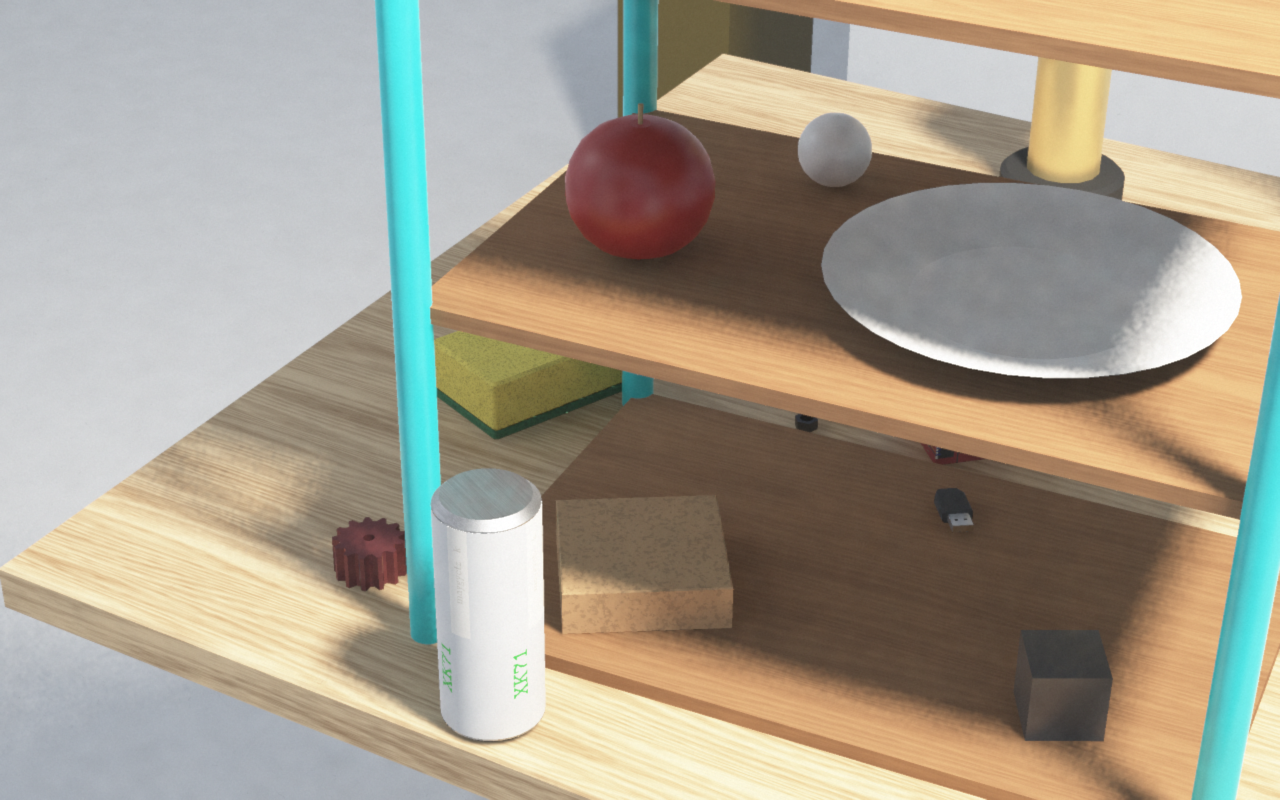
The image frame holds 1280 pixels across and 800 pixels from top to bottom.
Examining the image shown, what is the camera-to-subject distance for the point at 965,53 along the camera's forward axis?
2.643 m

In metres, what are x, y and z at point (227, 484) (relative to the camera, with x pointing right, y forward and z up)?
(-0.243, 1.325, -0.050)

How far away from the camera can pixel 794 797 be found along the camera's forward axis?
1.092 metres

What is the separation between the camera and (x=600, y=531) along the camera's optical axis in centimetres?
122.2

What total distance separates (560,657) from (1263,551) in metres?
0.382

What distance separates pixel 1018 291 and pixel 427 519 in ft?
1.050

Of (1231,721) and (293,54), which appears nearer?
(1231,721)

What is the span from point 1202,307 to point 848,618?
25.9cm

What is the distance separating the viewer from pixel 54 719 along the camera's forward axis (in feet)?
8.296

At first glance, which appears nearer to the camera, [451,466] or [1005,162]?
[451,466]

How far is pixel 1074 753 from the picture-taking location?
1107 millimetres

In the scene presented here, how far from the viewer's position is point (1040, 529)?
50.17 inches

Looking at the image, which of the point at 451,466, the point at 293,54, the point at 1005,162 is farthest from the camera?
the point at 293,54

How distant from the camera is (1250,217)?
5.371 ft

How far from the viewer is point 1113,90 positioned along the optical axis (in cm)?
257.0

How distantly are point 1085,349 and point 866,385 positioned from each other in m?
0.109

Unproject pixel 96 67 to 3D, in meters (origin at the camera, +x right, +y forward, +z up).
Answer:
(-0.998, 4.132, 0.611)
